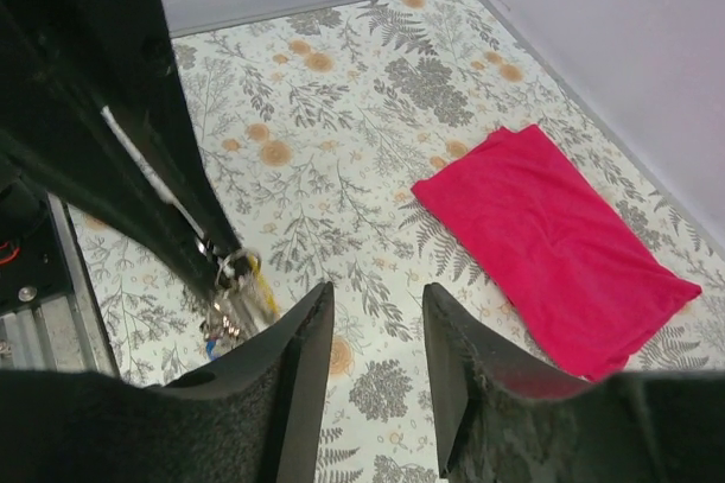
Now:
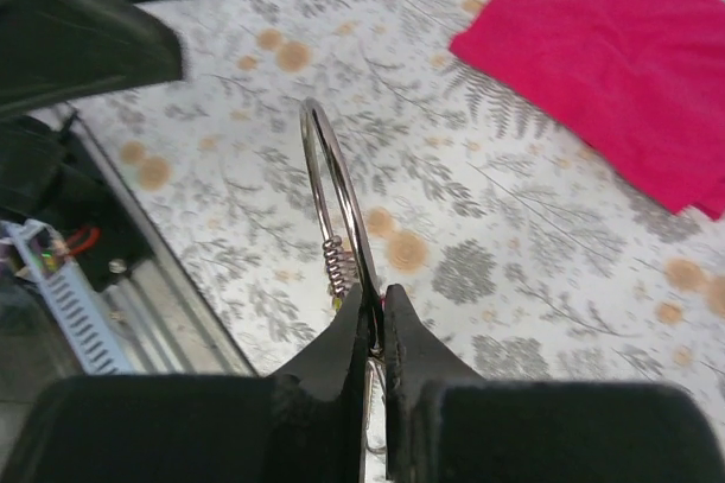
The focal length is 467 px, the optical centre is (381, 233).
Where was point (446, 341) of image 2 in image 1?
[351, 454]
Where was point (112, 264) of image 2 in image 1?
[22, 290]
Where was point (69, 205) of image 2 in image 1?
[3, 218]
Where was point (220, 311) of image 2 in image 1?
[124, 370]
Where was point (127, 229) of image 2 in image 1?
[54, 259]
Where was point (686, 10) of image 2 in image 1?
[597, 218]
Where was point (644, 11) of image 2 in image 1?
[567, 209]
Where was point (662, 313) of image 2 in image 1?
hidden
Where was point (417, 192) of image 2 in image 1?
[355, 303]
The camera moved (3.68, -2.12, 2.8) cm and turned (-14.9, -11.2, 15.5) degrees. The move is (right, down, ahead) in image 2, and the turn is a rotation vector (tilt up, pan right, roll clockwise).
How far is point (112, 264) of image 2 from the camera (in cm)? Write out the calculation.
Match in image 1: (22, 290)
Lens distortion: small
With the camera's turn undone = (22, 290) rotated by (14.9, 11.2, -15.5) degrees = (163, 240)
Disparity in x = 163 - 112 = 51 px
Pixels from centre = 163 - 381 = -218 px
Depth = (focal length * move right - pixels from centre * move ahead) / disparity = (467 * 3.68 - (-218) * 2.8) / 51 = (1718.56 - (-610.4)) / 51 = 2328.96 / 51 = 45.7 cm
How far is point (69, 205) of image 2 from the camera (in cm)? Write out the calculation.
Match in image 1: (3, 218)
Lens distortion: small
With the camera's turn undone = (3, 218) rotated by (14.9, 11.2, -15.5) degrees = (123, 185)
Disparity in x = 123 - 69 = 54 px
Pixels from centre = 123 - 381 = -258 px
Depth = (focal length * move right - pixels from centre * move ahead) / disparity = (467 * 3.68 - (-258) * 2.8) / 54 = (1718.56 - (-722.4)) / 54 = 2440.96 / 54 = 45.2 cm
